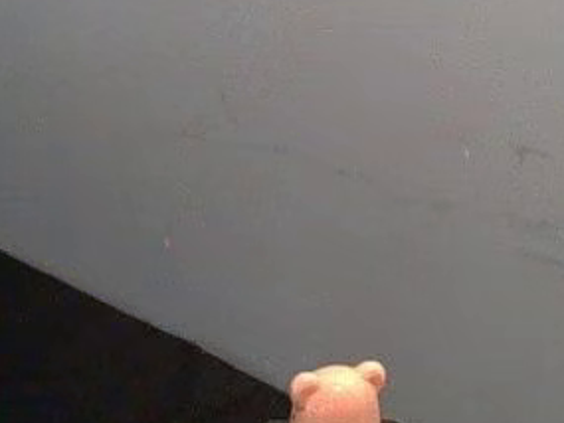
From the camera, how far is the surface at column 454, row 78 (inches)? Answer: 18.1 in
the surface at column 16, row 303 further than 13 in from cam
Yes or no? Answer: yes
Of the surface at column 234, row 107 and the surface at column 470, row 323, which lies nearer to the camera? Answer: the surface at column 470, row 323
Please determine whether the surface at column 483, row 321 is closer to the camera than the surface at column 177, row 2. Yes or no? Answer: yes
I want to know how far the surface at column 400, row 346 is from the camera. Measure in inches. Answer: 20.7 in
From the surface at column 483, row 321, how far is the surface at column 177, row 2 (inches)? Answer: 12.4 in
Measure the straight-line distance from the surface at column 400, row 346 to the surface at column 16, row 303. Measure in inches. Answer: 13.4 in
